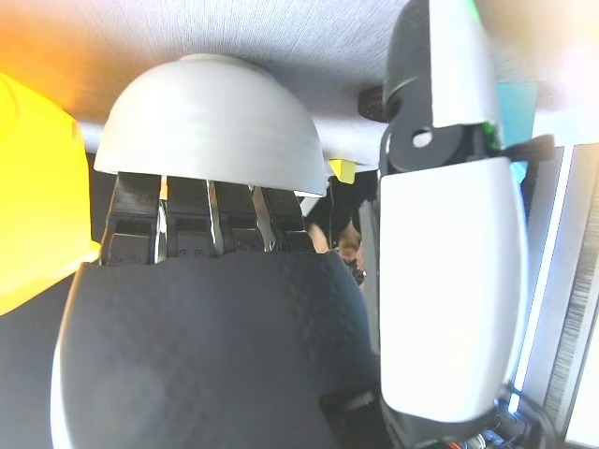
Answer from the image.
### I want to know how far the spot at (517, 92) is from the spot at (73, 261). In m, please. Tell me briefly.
approx 0.301 m

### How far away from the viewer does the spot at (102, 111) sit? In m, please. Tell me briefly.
The camera is 0.251 m from the spot at (102, 111).

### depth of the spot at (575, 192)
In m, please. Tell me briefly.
Maybe 0.378 m.

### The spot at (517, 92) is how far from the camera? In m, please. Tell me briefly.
The camera is 0.123 m from the spot at (517, 92).

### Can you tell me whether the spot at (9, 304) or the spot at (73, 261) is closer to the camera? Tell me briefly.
That's the spot at (9, 304).

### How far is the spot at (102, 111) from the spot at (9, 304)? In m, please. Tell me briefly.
Close to 0.176 m.

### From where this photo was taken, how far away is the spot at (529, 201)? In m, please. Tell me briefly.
I'd say 0.432 m.

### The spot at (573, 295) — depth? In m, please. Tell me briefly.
It's 0.370 m away.

